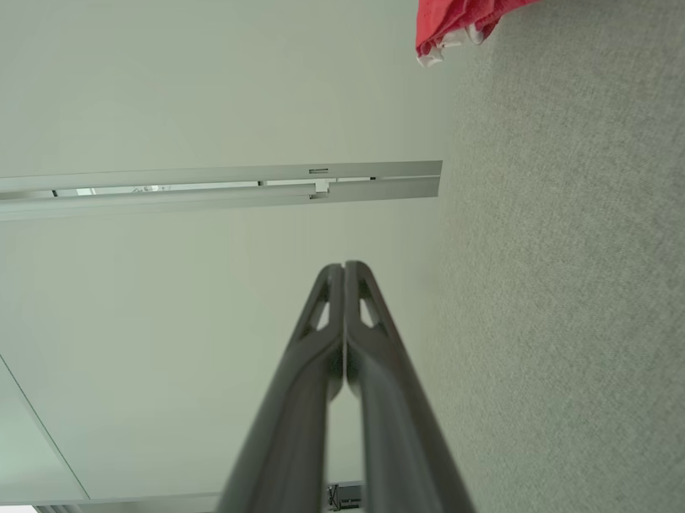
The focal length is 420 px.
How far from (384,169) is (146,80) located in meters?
0.43

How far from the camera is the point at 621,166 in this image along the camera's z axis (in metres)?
0.17

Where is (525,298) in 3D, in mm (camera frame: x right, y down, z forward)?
(109, 25, 252)

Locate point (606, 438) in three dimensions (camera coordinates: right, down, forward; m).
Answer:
(0.118, 0.081, 0.188)

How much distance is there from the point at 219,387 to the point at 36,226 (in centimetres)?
53.4

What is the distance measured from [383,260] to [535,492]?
2.067ft

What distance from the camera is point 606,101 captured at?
0.18m

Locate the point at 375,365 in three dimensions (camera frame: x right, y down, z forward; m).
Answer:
(0.006, 0.019, 0.075)

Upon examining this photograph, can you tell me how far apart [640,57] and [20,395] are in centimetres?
125.2

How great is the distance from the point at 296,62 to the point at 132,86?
272 mm

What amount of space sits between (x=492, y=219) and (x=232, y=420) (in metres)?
0.98

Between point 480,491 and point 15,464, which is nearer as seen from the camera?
point 480,491

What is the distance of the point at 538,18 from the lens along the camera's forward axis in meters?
0.23

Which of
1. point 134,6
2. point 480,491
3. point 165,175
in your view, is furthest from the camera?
point 165,175

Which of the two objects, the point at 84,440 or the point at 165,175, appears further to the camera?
the point at 84,440

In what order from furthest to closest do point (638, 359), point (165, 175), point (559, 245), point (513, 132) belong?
point (165, 175)
point (513, 132)
point (559, 245)
point (638, 359)

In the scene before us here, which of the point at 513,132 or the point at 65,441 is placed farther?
the point at 65,441

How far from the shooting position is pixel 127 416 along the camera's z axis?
1021 mm

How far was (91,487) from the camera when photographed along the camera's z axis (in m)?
1.17

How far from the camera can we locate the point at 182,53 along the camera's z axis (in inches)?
24.85

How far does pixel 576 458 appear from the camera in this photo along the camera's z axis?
0.21 m

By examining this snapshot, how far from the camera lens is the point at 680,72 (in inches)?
5.60

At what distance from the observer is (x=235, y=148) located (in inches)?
28.44
